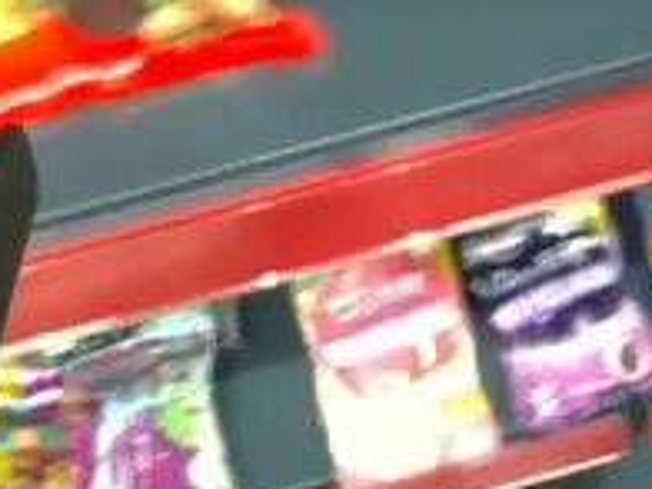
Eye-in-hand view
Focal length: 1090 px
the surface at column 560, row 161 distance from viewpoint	15.6 inches
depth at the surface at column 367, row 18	16.3 inches
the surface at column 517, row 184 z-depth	15.8 inches
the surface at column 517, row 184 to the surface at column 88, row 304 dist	6.4 inches
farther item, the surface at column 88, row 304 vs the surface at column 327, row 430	the surface at column 327, row 430
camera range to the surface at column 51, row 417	31.4 inches
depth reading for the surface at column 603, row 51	15.3 inches
